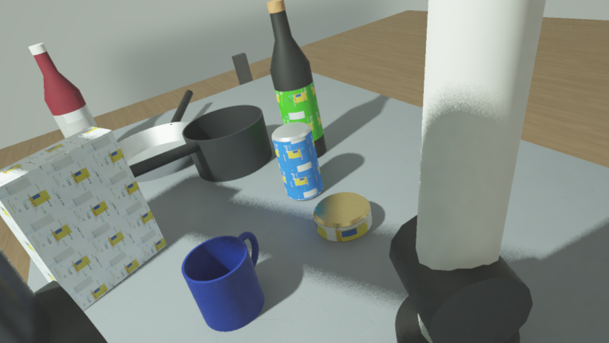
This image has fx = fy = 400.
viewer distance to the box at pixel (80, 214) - 0.544 meters.
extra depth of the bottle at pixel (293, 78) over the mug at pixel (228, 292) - 0.270 meters.
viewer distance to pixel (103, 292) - 0.588 meters.
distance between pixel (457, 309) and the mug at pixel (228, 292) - 0.253 meters.
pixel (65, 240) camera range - 0.534 meters.
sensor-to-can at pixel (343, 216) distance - 0.576 meters.
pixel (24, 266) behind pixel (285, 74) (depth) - 1.620 meters.
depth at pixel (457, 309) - 0.313 meters.
